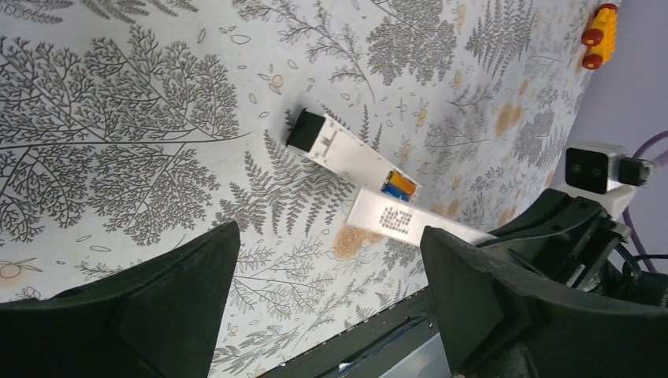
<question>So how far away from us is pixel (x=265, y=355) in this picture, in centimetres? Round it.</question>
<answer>28 centimetres</answer>
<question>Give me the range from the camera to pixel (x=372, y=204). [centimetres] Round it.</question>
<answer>23 centimetres</answer>
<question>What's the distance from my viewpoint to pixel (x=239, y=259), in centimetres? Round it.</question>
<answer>23 centimetres</answer>
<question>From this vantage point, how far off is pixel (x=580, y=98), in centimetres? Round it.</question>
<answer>67 centimetres</answer>
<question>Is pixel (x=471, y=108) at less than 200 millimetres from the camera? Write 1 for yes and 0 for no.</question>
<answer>0</answer>
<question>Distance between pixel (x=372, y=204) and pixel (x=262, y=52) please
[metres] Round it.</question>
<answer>0.12 metres</answer>
